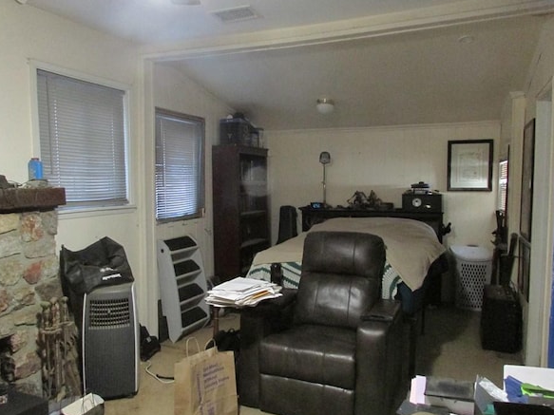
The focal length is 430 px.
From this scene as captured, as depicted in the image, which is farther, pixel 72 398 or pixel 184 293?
pixel 184 293

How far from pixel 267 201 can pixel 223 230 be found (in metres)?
1.11

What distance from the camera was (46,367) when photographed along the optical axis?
2.58 metres

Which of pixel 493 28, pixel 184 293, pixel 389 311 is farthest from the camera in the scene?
pixel 184 293

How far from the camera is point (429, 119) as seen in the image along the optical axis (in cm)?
488

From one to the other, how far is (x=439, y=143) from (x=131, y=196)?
3.51 metres

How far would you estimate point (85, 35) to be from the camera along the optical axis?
119 inches

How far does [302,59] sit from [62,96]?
6.29 ft

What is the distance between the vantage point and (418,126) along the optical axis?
507 cm

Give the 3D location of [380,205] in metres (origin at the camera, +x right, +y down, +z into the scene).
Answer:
(1.23, -0.02, 5.07)

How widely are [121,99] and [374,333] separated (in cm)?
258

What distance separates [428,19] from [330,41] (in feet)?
2.11

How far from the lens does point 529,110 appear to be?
3.32 metres

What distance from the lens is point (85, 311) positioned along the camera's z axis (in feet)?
8.94

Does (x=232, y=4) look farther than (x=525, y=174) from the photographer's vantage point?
No

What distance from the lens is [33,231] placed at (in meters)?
2.55

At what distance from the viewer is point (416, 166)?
16.8ft

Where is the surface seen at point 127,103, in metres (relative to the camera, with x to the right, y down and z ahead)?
(-1.18, -0.82, 3.42)

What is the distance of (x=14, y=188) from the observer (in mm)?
2378

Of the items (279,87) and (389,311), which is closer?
(389,311)

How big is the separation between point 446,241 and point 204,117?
3.13 meters

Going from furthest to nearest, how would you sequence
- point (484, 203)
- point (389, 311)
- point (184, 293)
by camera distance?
point (484, 203) > point (184, 293) > point (389, 311)

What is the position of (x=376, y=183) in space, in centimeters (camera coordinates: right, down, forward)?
(124, -29, 532)
